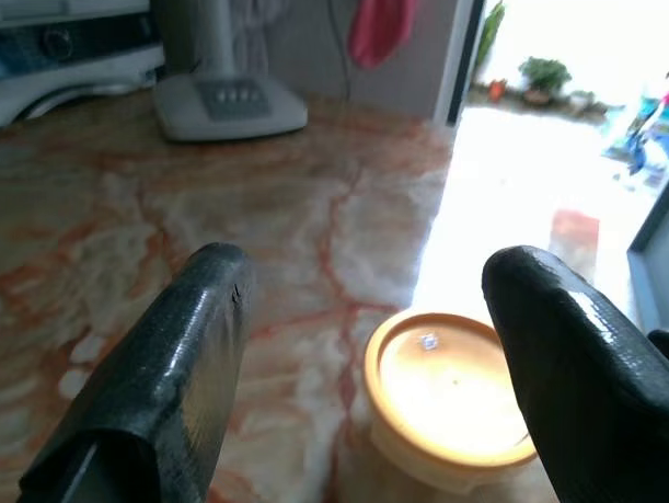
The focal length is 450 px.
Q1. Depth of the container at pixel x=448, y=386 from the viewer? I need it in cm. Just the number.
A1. 29.4

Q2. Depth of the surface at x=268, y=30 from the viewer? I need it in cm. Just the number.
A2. 106.3

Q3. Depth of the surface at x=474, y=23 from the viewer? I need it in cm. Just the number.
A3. 95.5

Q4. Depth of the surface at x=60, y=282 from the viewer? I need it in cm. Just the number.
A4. 42.6

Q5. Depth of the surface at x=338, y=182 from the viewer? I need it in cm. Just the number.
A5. 62.7

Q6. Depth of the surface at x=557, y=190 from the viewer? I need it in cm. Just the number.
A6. 65.6

